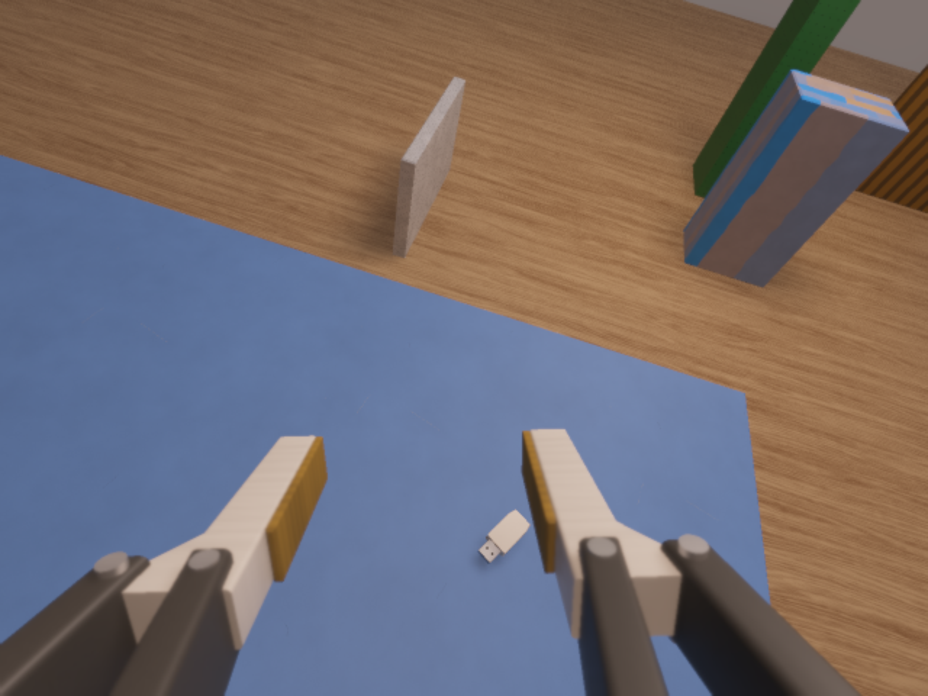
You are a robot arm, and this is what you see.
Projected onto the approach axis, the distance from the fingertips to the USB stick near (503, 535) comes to 194 millimeters.
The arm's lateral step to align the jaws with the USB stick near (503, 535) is 43 millimeters right.
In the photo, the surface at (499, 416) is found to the right of the gripper.
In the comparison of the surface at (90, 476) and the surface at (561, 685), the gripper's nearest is the surface at (561, 685).
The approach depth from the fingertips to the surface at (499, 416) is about 286 millimeters.
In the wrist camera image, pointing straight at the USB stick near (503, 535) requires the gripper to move down.
